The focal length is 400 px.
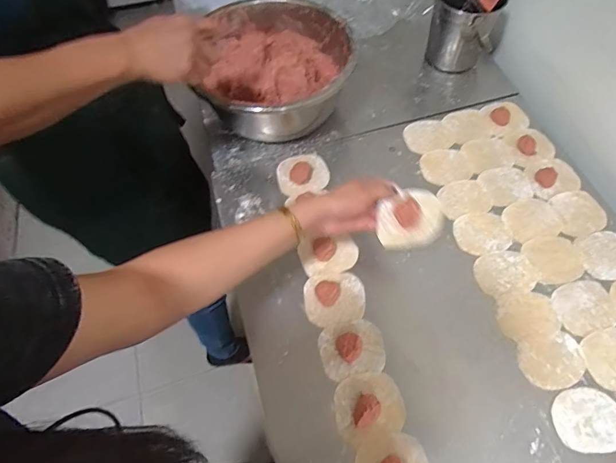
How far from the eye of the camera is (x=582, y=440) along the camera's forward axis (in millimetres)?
462

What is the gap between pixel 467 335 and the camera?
0.53 meters

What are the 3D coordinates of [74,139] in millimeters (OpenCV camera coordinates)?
(-358, -143, 634)

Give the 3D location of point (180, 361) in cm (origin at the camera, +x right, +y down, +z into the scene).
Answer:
(-38.7, 39.9, 125.0)

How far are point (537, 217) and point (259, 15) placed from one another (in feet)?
1.96

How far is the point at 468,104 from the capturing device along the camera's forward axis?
732 millimetres

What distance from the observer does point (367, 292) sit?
1.860 feet

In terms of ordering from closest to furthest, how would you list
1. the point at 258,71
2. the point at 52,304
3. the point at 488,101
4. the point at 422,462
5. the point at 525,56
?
the point at 52,304, the point at 422,462, the point at 258,71, the point at 488,101, the point at 525,56

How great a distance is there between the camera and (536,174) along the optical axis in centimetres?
64.0

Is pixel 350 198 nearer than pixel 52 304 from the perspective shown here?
No

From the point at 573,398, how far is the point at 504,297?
14.6 cm

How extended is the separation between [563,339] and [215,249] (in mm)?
471

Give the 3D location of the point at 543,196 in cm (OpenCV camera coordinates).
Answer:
(38.6, -5.7, 62.4)

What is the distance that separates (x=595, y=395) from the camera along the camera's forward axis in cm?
48.3

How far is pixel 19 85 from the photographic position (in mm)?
403

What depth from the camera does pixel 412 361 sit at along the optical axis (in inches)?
20.70

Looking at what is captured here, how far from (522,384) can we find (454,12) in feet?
2.03

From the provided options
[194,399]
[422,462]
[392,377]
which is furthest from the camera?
[194,399]

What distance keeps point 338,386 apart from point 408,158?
392 millimetres

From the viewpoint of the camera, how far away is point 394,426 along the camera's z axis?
1.584 feet

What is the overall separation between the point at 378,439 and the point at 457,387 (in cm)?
12.2

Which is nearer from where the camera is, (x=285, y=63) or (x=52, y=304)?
(x=52, y=304)

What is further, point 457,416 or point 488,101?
point 488,101
